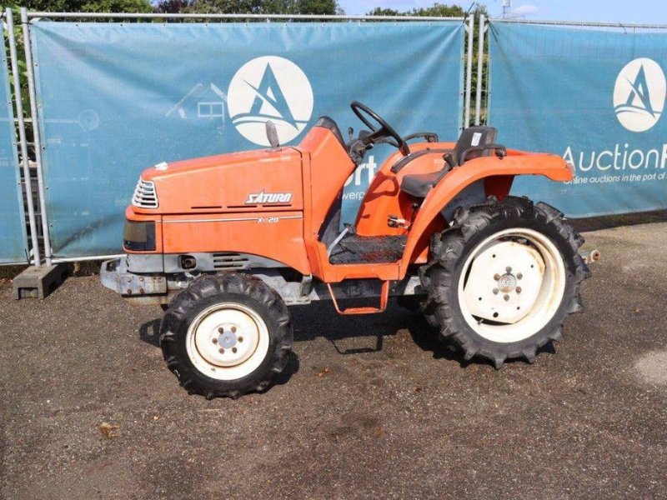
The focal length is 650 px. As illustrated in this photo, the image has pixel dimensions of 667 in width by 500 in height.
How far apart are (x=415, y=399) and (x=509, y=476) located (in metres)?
0.84

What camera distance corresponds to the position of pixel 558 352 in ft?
14.4

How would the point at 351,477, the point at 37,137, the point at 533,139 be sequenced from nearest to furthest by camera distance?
the point at 351,477 → the point at 37,137 → the point at 533,139

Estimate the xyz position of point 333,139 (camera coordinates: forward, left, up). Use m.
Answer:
(3.91, 0.00, 0.67)

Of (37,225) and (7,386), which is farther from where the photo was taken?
(37,225)

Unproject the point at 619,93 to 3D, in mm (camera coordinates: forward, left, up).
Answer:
(7234, -3190, 1746)

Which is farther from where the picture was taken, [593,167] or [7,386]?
[593,167]

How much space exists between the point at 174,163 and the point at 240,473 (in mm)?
1944

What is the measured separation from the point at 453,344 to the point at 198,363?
1535mm

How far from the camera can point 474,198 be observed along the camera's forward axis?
4289 mm

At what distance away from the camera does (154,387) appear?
3947 mm

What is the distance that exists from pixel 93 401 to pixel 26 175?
271cm

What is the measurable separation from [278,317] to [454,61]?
12.8ft

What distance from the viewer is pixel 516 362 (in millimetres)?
4223

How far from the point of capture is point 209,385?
144 inches

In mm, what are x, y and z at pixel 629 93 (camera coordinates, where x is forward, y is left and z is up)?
(7305, -3343, 1763)

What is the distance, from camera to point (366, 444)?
327 cm

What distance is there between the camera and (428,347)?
4.52 metres

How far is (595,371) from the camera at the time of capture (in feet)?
13.5

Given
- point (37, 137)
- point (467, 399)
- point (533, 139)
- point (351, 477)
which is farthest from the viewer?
point (533, 139)

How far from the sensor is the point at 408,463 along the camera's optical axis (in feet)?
10.2

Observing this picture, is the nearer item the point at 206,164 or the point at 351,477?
the point at 351,477

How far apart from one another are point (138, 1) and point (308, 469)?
21519mm
